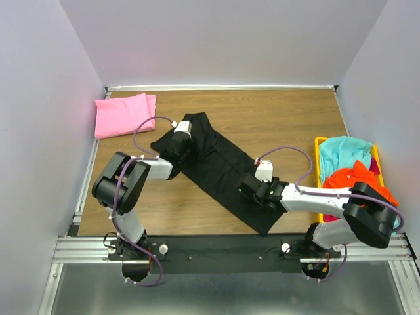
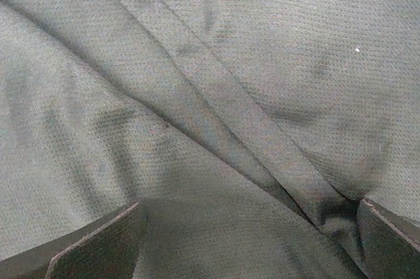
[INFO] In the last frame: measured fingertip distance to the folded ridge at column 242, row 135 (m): 0.030
